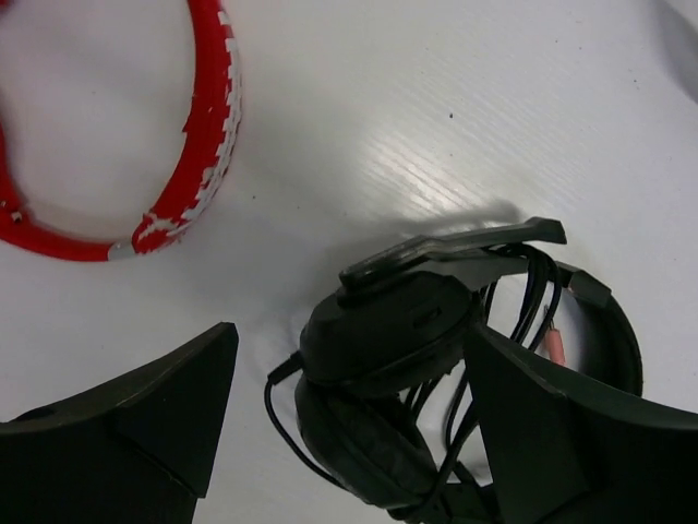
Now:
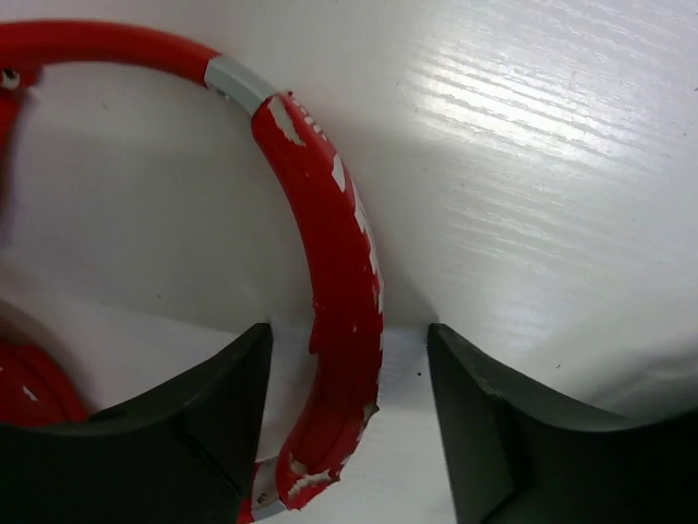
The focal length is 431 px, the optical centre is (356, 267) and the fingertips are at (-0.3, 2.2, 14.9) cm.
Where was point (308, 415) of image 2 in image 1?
[170, 181]
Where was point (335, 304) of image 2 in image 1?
[203, 90]
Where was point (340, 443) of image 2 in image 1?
[184, 197]
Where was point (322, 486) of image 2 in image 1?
[165, 235]
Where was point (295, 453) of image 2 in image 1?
[151, 209]
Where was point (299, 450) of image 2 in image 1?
[155, 206]
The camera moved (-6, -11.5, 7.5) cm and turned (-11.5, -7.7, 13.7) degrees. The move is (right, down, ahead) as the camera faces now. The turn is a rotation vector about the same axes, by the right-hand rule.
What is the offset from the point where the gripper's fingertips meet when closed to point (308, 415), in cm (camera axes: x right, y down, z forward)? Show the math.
Match in image 1: (170, 181)
Lens distortion: small
Corrected for the turn = (170, 181) rotated by (11.5, 7.7, -13.7) degrees = (203, 135)
Disparity in y = 135 − 415 = -280 px
Pixels from centre = 135 − 267 = -132 px
Depth = (focal length × move down − pixels from centre × move ahead) ÷ disparity = (431 × (-11.5) − (-132) × 7.5) ÷ (-280) = (-4956.5 − (-990)) ÷ (-280) = -3966.5 ÷ (-280) = 14.2 cm
Right of the camera = (x − centre x) × depth ÷ focal length = (308 − 356) × 14.2 ÷ 431 = -1.6 cm
Down from the camera = (y − centre y) × depth ÷ focal length = (415 − 267) × 14.2 ÷ 431 = 4.9 cm
Offset = (right, down, depth) − fingertips = (-1.6, 4.9, 14.2) − (-0.3, 2.2, 14.9) = (-1.3, 2.7, -0.7) cm
Between the fingers? maybe
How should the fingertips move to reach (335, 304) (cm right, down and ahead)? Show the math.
Match in image 1: (203, 90)
Lens distortion: small
Corrected for the turn = (203, 90) rotated by (11.5, 7.7, -13.7) degrees = (204, 29)
Disparity in y = 29 − 304 = -275 px
Pixels from centre = 29 − 267 = -238 px
Depth = (focal length × move down − pixels from centre × move ahead) ÷ disparity = (431 × (-11.5) − (-238) × 7.5) ÷ (-275) = (-4956.5 − (-1785)) ÷ (-275) = -3171.5 ÷ (-275) = 11.5 cm
Right of the camera = (x − centre x) × depth ÷ focal length = (335 − 356) × 11.5 ÷ 431 = -0.6 cm
Down from the camera = (y − centre y) × depth ÷ focal length = (304 − 267) × 11.5 ÷ 431 = 1.0 cm
Offset = (right, down, depth) − fingertips = (-0.6, 1.0, 11.5) − (-0.3, 2.2, 14.9) = (-0.3, -1.2, -3.4) cm
Between the fingers? no
